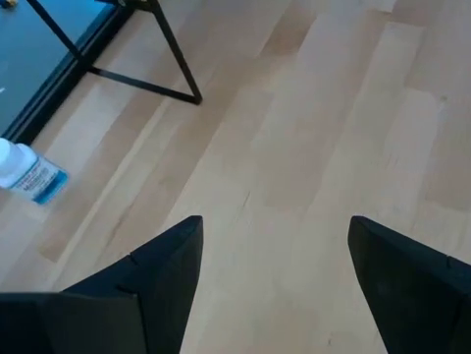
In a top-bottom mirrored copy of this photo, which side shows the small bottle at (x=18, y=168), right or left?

left

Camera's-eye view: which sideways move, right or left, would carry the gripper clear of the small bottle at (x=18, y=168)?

right

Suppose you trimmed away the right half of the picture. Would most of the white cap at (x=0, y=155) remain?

yes

